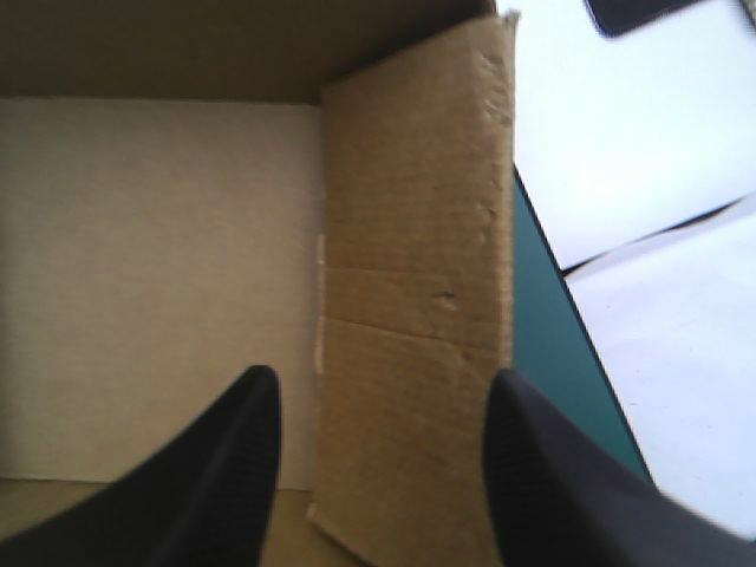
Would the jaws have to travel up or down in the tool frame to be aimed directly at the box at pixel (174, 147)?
up

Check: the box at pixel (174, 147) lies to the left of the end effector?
yes

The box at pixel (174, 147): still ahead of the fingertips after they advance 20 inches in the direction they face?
no

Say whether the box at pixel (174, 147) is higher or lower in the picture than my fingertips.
higher

